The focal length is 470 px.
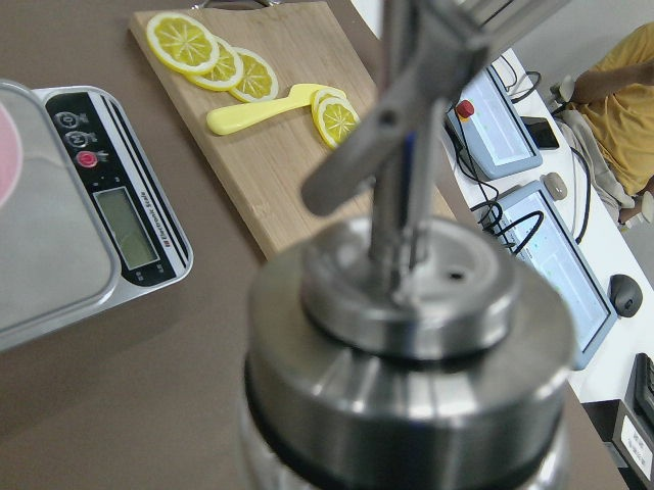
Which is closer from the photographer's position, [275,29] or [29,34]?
[29,34]

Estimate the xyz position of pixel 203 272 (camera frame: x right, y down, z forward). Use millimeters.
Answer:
(-91, 21, 345)

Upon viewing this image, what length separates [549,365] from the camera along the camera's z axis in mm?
135

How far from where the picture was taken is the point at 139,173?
31.9 cm

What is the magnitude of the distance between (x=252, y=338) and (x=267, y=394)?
18mm

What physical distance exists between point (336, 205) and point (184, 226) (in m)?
0.24

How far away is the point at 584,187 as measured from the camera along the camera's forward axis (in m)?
1.07

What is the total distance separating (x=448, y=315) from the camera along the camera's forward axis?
0.13 metres

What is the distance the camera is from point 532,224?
2.675ft

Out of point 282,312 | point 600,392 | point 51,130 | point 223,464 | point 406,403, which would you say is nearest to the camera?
point 406,403

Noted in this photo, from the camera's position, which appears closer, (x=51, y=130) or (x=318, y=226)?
(x=51, y=130)

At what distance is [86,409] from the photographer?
27.2cm

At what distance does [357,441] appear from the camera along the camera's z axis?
130 millimetres

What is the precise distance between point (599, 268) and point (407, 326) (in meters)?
0.98

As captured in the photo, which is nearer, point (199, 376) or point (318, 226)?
point (199, 376)

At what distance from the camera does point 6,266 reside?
0.789ft

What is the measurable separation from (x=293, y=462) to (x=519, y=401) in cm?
6.8

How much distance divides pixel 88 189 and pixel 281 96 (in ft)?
0.66

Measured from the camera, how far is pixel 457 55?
10.1 cm

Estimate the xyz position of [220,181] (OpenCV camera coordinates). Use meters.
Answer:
(-0.086, -0.050, 0.377)

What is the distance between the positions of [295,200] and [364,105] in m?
0.16

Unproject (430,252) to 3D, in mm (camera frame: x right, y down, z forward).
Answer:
(32, 3, 148)

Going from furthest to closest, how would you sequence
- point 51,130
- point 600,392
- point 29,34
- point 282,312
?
point 600,392 → point 29,34 → point 51,130 → point 282,312
